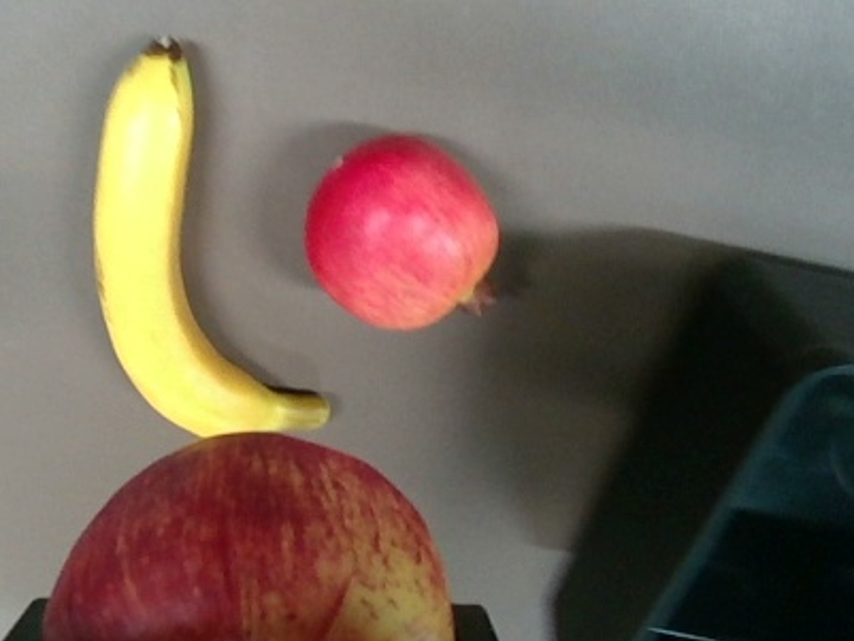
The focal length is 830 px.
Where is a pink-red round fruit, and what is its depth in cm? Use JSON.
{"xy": [403, 235], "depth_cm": 31.1}
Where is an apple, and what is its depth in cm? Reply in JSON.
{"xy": [248, 627], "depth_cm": 12.5}
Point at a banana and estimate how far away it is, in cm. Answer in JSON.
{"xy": [182, 373], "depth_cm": 37.7}
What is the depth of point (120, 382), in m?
0.423
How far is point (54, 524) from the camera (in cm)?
46.2
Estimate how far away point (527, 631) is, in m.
0.491
